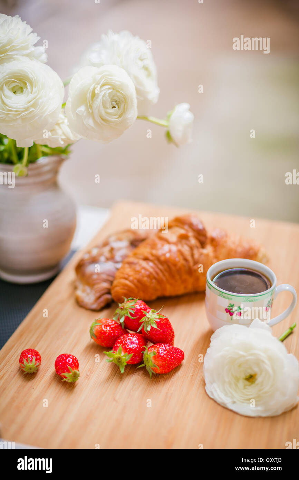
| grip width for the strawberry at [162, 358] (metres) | 0.027 |
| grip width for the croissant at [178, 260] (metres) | 0.073 |
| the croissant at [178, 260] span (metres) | 0.151 |
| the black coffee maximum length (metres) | 0.054 |
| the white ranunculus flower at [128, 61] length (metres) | 0.075 |
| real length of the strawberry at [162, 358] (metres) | 0.042 |
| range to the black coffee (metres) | 0.618 |
